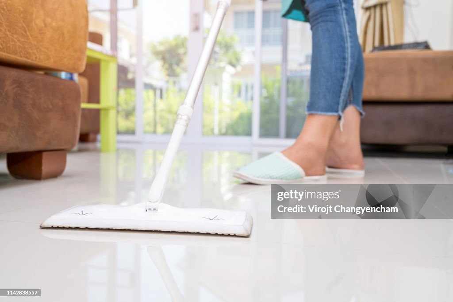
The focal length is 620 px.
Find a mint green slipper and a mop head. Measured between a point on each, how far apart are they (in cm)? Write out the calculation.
Mint green slipper: at (274, 171), depth ≈ 160.5 cm
Mop head: at (153, 219), depth ≈ 114.3 cm
Difference in the image plane ≈ 27.1 cm
Depth difference = 160.5 − 114.3 = 46.2 cm
Straight-line distance = √(difference in the image plane² + depth difference²) = √(27.1² + 46.2²) = 53.6 cm
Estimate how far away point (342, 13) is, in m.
1.585
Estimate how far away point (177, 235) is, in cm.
113.8
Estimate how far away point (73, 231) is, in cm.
114.7
